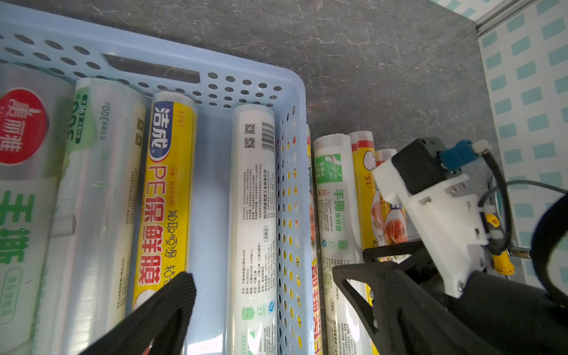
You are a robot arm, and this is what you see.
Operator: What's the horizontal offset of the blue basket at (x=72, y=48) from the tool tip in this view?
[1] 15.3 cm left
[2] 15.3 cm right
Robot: [1] 15.3 cm left
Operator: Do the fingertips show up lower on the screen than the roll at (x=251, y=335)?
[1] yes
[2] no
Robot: [2] no
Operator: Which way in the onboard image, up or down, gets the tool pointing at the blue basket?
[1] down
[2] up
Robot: [2] up
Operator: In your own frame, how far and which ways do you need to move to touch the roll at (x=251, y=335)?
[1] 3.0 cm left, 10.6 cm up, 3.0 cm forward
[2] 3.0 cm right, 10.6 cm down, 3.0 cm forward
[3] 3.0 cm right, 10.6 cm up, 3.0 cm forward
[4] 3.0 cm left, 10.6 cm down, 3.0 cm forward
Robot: [4] 3.0 cm left, 10.6 cm down, 3.0 cm forward
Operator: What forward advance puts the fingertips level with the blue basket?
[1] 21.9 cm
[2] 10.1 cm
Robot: [2] 10.1 cm
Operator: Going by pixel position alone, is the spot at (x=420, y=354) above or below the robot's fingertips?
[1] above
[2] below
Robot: [2] below
